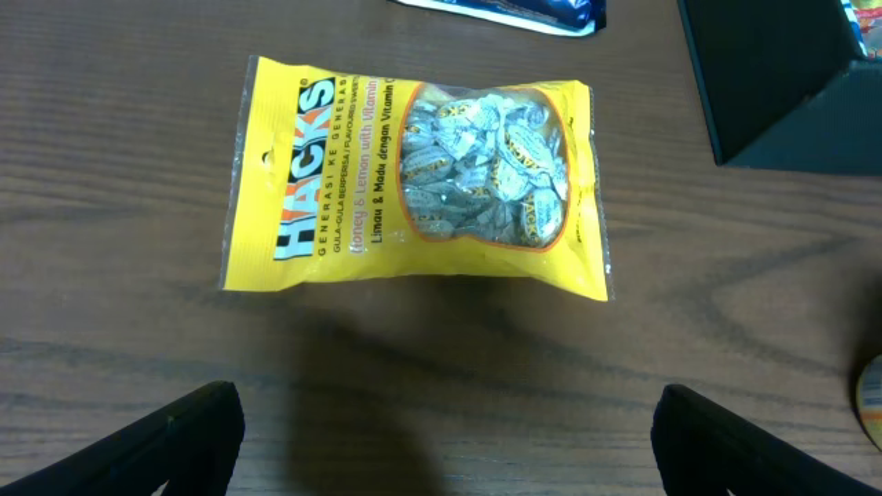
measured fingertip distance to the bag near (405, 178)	0.111 m
